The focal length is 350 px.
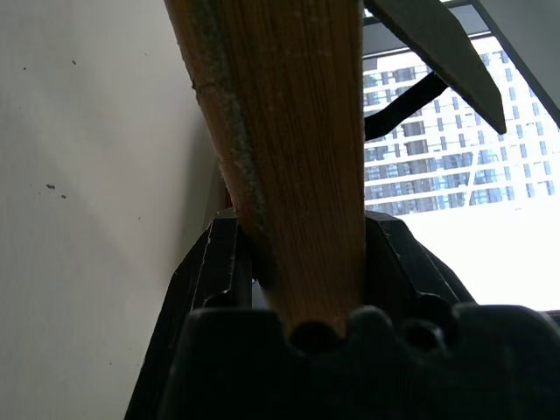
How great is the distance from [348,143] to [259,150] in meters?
0.02

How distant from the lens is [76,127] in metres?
0.22

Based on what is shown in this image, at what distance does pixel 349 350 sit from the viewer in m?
0.06

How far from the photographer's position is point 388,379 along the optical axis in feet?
0.16

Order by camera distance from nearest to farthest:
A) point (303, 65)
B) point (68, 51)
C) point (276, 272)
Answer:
point (303, 65), point (276, 272), point (68, 51)

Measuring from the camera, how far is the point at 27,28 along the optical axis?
0.20 m

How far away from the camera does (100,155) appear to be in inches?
9.58

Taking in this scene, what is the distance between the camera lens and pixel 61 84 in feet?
0.70

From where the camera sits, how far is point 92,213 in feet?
0.73

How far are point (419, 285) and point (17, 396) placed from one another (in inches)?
7.02

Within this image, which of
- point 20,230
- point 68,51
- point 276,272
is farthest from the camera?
point 68,51

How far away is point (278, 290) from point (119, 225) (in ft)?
0.67

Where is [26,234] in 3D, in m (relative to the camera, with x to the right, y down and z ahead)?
(-0.125, 0.012, 0.171)

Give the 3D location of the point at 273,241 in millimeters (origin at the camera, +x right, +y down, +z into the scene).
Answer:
(0, 7, 75)

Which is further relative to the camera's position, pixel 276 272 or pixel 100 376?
pixel 100 376

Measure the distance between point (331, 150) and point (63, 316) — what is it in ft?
0.61

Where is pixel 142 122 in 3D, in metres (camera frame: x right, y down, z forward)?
(-0.121, -0.080, 0.312)

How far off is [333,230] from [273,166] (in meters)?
0.02

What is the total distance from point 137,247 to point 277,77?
24.3 centimetres

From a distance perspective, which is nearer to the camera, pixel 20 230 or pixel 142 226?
pixel 20 230

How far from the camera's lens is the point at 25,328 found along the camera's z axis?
160 millimetres

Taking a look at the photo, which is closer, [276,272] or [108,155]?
[276,272]

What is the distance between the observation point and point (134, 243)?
26.7cm
